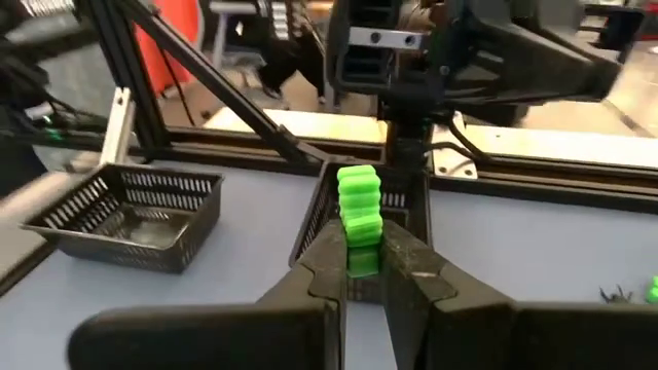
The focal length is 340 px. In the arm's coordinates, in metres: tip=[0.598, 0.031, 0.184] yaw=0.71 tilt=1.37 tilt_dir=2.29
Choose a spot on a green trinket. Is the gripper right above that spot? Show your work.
Green trinket: pixel (359, 210)
Spot straight below the gripper: (360, 241)
Offset right in the picture ≈ -0.001 m
Offset up in the picture ≈ -0.003 m
Picture right, in the arm's axes = (cos(yaw), sin(yaw)) = (cos(0.71), sin(0.71)) = (0.758, 0.652)
Picture up, in the arm's axes = (-sin(yaw), cos(yaw)) = (-0.652, 0.758)
Move = offset right × picture right + offset up × picture up = -0.001 × (0.758, 0.652) + (-0.003) × (-0.652, 0.758) = (0.001, -0.003) m
New position = tip + move = (0.598, 0.031) + (0.001, -0.003) = (0.599, 0.028) m
Length of the move = √(0.001² + (-0.003)²) = 0.003 m
Lined up (within 0.02 m)? 0.003 < 0.02, so yes
